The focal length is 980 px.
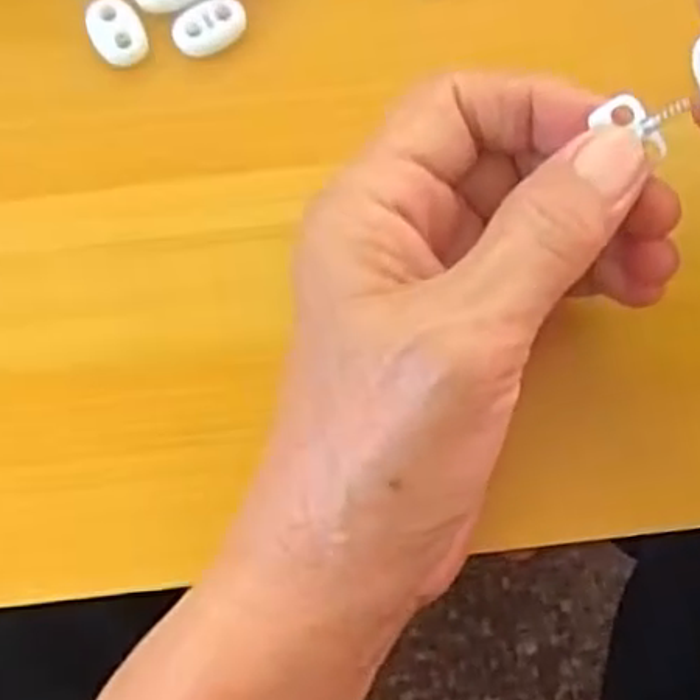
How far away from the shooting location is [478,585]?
0.777m

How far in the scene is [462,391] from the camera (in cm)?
19.8

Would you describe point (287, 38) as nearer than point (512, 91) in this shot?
No

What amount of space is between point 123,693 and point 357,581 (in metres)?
0.058

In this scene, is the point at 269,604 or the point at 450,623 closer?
the point at 269,604

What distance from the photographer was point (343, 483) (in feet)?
0.671

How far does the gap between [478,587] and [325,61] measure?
22.17 inches

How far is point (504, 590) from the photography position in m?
0.775

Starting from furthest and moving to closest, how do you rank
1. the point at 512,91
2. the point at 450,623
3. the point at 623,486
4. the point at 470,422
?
the point at 450,623 > the point at 623,486 > the point at 512,91 > the point at 470,422

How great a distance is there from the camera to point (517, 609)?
2.528 ft

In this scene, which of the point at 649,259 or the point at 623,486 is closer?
the point at 649,259

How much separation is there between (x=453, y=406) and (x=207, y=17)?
158 millimetres

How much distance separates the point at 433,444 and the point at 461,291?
0.103 ft

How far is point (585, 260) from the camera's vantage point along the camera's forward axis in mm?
210

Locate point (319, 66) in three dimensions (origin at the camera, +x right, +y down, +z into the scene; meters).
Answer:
(-0.009, -0.087, 0.298)

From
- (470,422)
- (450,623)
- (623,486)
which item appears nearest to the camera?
(470,422)

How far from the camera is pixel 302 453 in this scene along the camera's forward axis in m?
0.211

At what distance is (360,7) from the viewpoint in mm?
298

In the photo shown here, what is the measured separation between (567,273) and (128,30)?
0.161 meters

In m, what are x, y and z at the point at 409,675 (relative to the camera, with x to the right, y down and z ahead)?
(0.046, 0.248, 0.761)

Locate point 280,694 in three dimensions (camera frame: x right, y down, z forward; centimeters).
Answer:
(-1.5, 7.4, 21.5)

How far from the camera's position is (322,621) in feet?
0.698

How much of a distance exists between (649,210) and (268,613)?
12.4 cm
